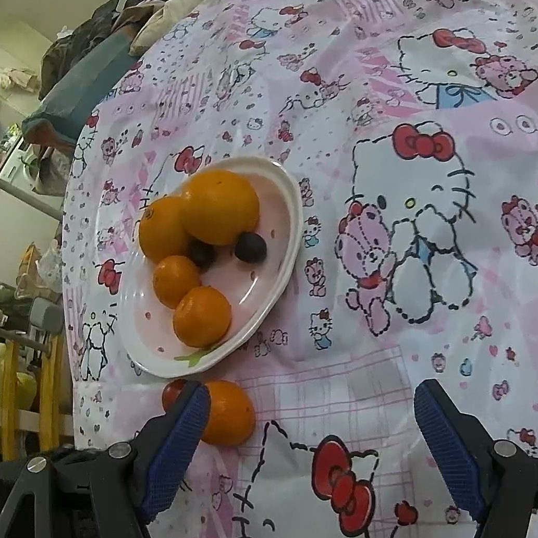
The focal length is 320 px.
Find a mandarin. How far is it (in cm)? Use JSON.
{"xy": [219, 199], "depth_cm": 21.8}
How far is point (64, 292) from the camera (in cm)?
38.0
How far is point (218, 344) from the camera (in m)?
0.216
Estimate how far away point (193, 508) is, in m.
0.184
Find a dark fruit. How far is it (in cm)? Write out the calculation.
Pixel: (251, 248)
Endpoints: (235, 243), (266, 253)
Size in pixels = sqrt((266 - 235)^2 + (253 - 243)^2) = 33 px
Actual size: about 2.5 cm
Depth = focal length * actual size / size in pixels = 320 * 2.5 / 33 = 24.2 cm
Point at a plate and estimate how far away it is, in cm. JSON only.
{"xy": [251, 289], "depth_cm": 23.5}
